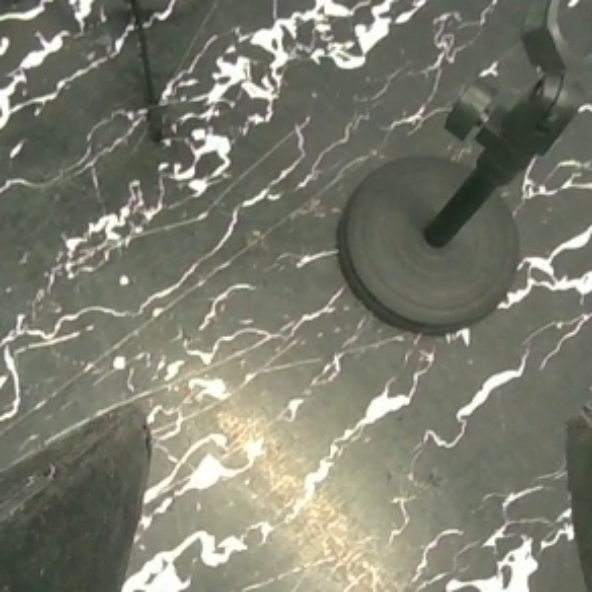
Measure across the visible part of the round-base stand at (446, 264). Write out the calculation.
True span ≈ 11.3 cm
Endpoints: (363, 181), (492, 310)
Span in the image = √((492 - 363)² + (310 - 181)²) = 182 px
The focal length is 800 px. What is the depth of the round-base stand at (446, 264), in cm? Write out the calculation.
Depth = focal length · true span / span in the image = 800 · 11.3 / 182 = 49.7 cm
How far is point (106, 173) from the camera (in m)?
0.479
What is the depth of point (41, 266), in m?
0.458
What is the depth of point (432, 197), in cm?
49.7
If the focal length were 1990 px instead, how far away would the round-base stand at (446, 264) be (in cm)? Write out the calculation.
Depth = focal length · true span / span in the image = 1990 · 11.3 / 182 = 123.6 cm
